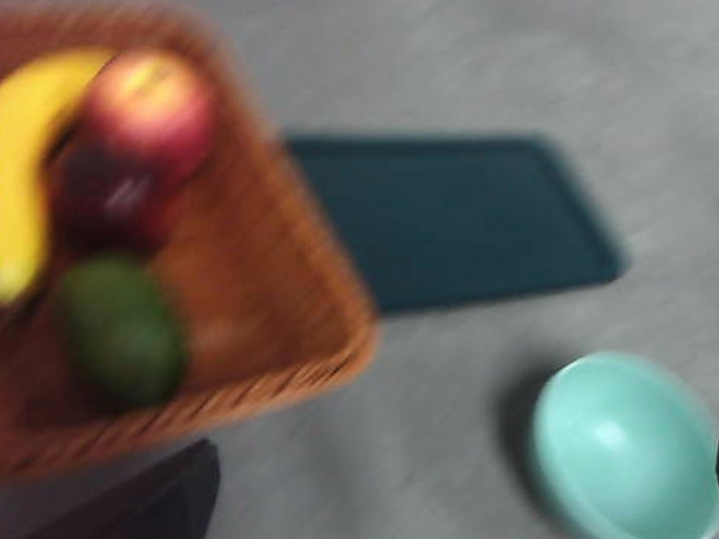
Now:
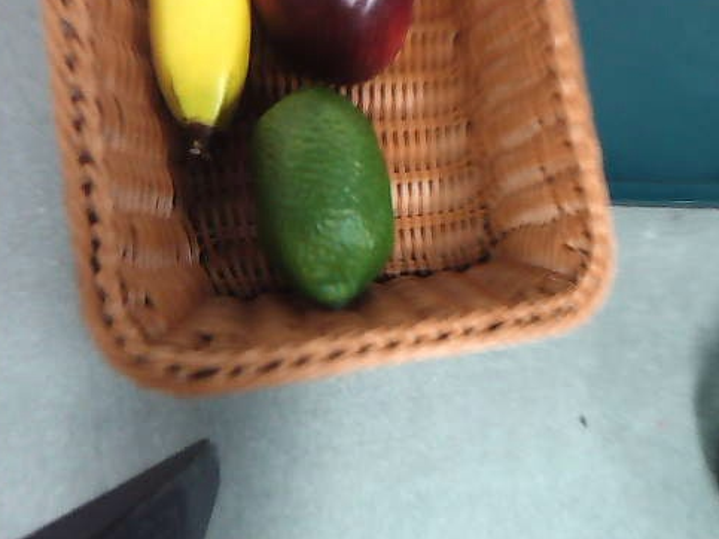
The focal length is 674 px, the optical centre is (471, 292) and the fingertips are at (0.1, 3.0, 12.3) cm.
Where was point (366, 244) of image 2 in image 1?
[165, 351]
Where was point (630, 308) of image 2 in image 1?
[423, 389]
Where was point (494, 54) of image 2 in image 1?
[250, 225]
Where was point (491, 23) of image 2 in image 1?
[241, 207]
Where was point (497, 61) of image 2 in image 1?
[253, 229]
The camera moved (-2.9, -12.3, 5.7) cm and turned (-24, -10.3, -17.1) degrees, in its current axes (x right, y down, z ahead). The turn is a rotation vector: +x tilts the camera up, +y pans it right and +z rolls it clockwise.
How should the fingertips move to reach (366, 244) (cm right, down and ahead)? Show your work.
In image 1: (165, 351)
Lens distortion: small
Corrected for the turn = (165, 351) rotated by (24, 10.3, 17.1) degrees = (323, -10)
Disparity in y = -10 - 244 = -254 px
Pixels from centre = -10 - 292 = -302 px
Depth = (focal length * move down - pixels from centre * move ahead) / disparity = (674 * (-12.3) - (-302) * 5.7) / (-254) = (-8290.2 - (-1721.4)) / (-254) = -6568.8 / (-254) = 25.9 cm
Right of the camera = (x - centre x) * depth / focal length = (366 - 471) * 25.9 / 674 = -4.0 cm
Down from the camera = (y - centre y) * depth / focal length = (244 - 292) * 25.9 / 674 = -1.8 cm
Offset = (right, down, depth) - fingertips = (-4.0, -1.8, 25.9) - (0.1, 3.0, 12.3) = (-4.1, -4.8, 13.6) cm
If I closed now, would that point be between the fingertips? no
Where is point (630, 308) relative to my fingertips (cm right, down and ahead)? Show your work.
In image 1: (423, 389)
Lens distortion: small
Corrected for the turn = (423, 389) rotated by (24, 10.3, 17.1) degrees = (561, 104)
Disparity in y = 104 - 308 = -204 px
Pixels from centre = 104 - 292 = -188 px
Depth = (focal length * move down - pixels from centre * move ahead) / disparity = (674 * (-12.3) - (-188) * 5.7) / (-204) = (-8290.2 - (-1071.6)) / (-204) = -7218.6 / (-204) = 35.4 cm
Right of the camera = (x - centre x) * depth / focal length = (630 - 471) * 35.4 / 674 = 8.4 cm
Down from the camera = (y - centre y) * depth / focal length = (308 - 292) * 35.4 / 674 = 0.8 cm
Offset = (right, down, depth) - fingertips = (8.4, 0.8, 35.4) - (0.1, 3.0, 12.3) = (8.3, -2.2, 23.1) cm
If I closed now, would that point be between the fingertips? no
